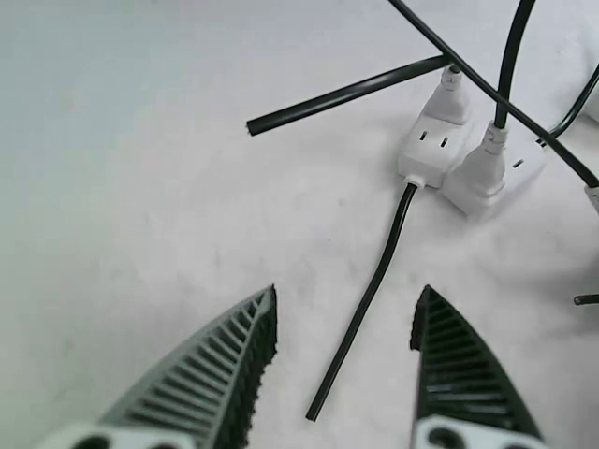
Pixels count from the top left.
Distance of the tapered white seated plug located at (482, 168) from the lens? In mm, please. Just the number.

211

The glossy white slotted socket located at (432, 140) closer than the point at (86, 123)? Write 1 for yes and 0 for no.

1

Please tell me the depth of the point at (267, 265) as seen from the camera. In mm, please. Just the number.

238

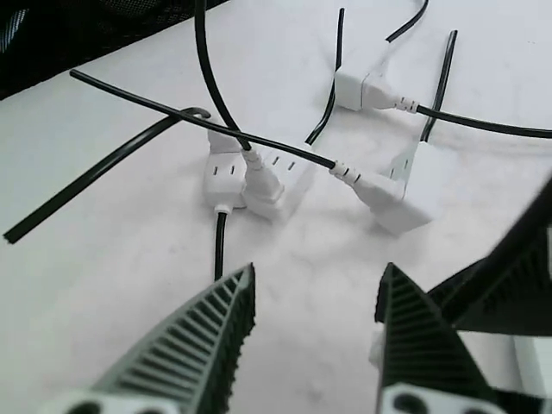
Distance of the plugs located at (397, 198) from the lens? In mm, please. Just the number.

208

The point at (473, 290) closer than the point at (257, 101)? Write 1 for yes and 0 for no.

1

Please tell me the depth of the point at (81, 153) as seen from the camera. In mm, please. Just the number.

337

